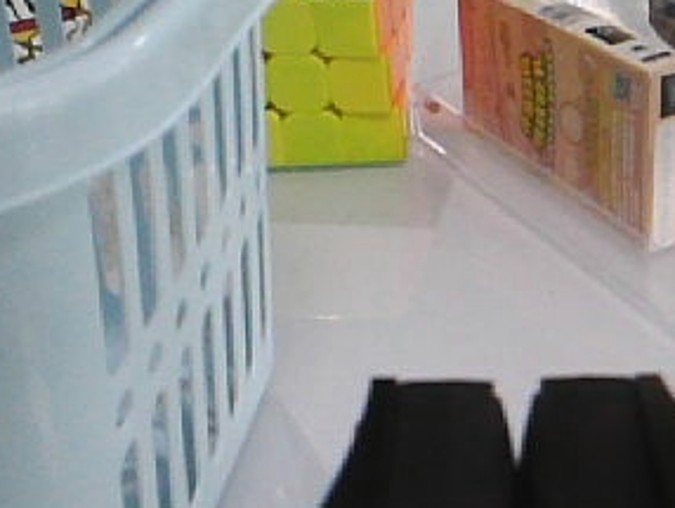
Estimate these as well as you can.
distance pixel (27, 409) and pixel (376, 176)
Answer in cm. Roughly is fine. 34
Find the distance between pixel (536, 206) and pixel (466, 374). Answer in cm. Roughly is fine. 13
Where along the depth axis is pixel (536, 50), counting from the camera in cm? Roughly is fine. 51
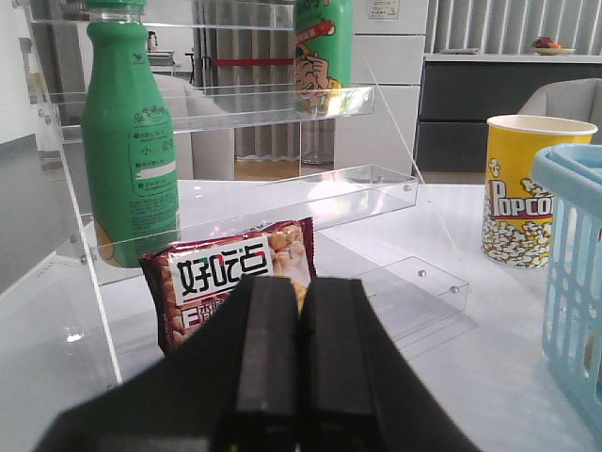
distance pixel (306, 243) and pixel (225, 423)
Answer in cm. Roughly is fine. 33
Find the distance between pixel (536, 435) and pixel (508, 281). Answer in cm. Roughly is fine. 25
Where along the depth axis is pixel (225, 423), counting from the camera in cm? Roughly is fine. 7
